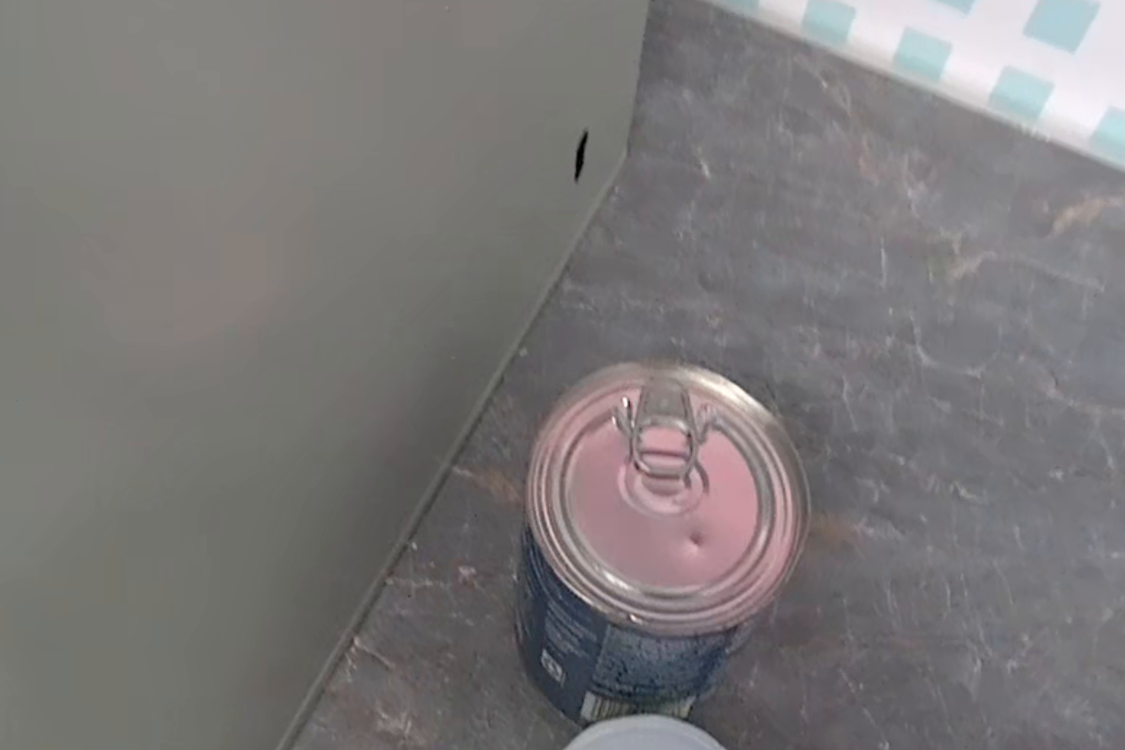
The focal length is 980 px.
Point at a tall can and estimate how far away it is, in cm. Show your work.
Location: (665, 475)
Edges: (524, 534), (797, 555)
Size in the image = √((797 - 524)² + (555 - 534)²) = 274 px
Actual size ≈ 8.0 cm
Distance from the camera = focal length × actual size / size in the image = 980 × 8.0 / 274 = 28.6 cm
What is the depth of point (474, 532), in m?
0.405
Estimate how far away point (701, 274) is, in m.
0.483
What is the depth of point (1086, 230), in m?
0.503
